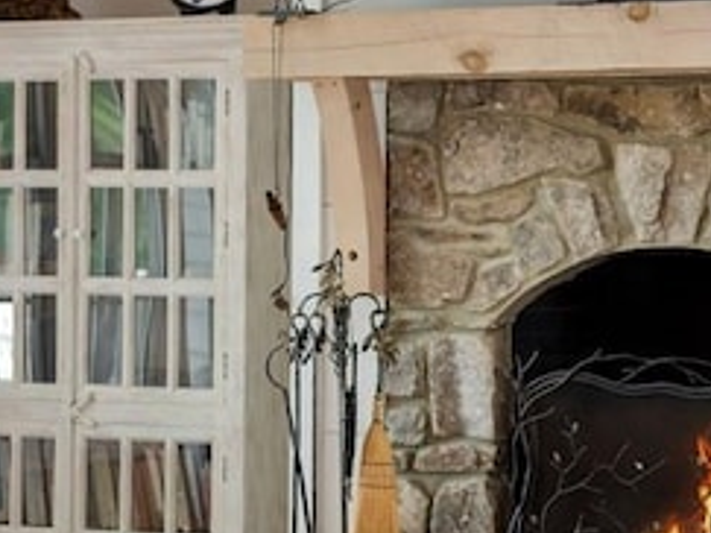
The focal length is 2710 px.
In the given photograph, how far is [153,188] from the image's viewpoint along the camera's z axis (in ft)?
20.8

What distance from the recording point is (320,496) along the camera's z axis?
5964 mm

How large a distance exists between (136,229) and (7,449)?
2.09ft

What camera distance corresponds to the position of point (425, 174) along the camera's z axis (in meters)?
5.86

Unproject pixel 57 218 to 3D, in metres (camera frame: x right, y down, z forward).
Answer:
(-0.70, -0.11, 6.45)

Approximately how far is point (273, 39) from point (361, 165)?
33 centimetres

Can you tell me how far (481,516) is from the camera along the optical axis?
581 cm

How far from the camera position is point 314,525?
19.5ft

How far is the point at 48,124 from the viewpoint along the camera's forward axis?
6456 millimetres

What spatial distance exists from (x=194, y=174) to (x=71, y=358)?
1.81 ft

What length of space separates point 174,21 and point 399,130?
0.69 m

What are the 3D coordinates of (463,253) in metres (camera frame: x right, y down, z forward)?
(0.23, -0.03, 5.83)

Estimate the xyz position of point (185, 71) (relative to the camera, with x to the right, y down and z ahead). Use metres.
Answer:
(-0.39, -0.45, 6.28)

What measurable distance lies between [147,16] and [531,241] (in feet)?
5.50

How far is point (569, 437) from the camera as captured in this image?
576 centimetres

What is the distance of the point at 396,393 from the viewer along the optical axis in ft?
19.4

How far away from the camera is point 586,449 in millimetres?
5750

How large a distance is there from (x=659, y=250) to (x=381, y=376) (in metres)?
0.68
